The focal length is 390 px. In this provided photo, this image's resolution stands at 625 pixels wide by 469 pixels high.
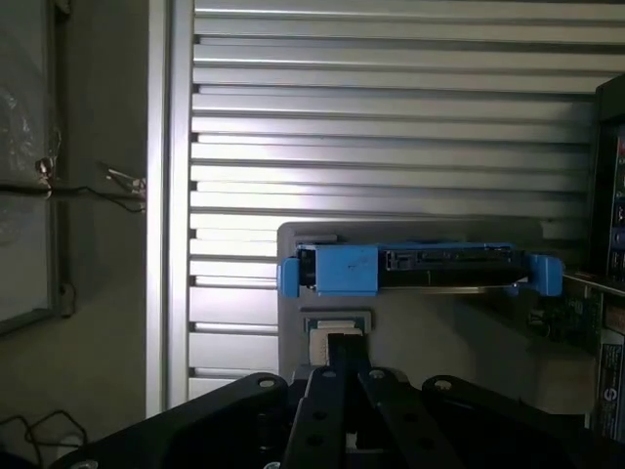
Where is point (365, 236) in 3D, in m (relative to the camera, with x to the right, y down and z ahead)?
(0.044, -0.002, 0.311)

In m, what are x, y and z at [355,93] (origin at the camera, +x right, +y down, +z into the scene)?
(0.036, -0.119, 0.313)

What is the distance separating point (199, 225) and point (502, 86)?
0.895 ft

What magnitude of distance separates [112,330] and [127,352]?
0.080 m

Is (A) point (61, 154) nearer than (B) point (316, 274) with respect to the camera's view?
No

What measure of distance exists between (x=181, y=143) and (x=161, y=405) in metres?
0.224

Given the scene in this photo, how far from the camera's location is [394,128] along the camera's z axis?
313mm

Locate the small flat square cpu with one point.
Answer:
(319, 340)

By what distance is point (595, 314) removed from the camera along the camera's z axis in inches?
9.30

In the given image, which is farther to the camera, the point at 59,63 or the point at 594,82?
the point at 59,63

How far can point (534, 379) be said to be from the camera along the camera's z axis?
0.181m

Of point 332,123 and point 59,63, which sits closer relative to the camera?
point 332,123

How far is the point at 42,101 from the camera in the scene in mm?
1030

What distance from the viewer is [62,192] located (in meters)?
0.526

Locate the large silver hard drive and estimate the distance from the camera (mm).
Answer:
(430, 269), 164 mm

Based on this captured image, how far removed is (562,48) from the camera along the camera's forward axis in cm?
30.5

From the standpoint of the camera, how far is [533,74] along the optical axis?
307 mm

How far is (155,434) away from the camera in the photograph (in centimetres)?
8.1

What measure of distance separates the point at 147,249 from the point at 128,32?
1.073 meters
